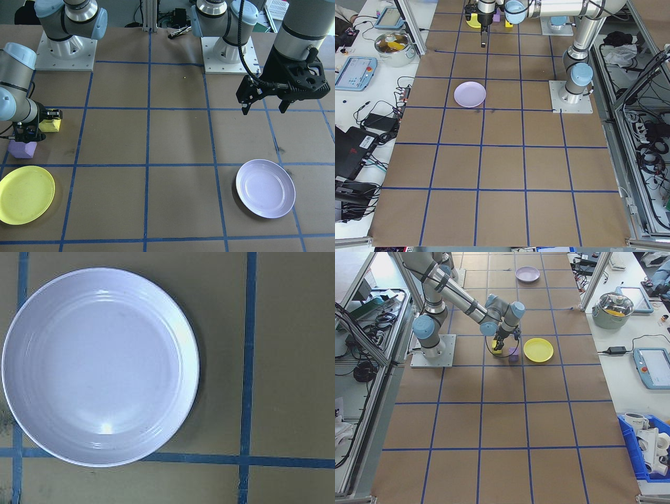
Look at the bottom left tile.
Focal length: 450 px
In the real world, how wide is the lavender plate at (x=100, y=367) (inches)? Just the number.
7.8
Give me the depth of the lavender plate at (x=100, y=367). [inches] Just the number.
18.4
